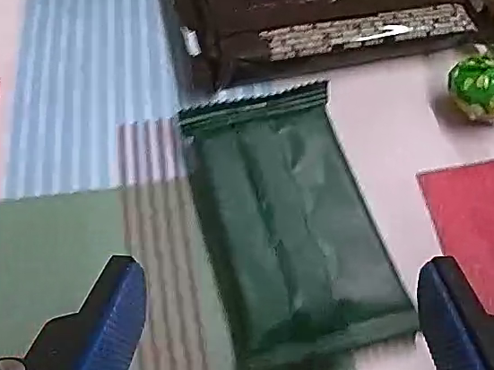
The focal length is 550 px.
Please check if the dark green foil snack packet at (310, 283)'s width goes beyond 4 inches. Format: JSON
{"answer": false}
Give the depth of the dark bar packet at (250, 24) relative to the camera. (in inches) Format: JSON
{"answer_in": 7.8}
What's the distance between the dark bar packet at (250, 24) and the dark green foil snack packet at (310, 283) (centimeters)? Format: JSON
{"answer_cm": 9.5}
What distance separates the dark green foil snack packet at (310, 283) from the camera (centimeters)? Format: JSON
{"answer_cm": 15.0}
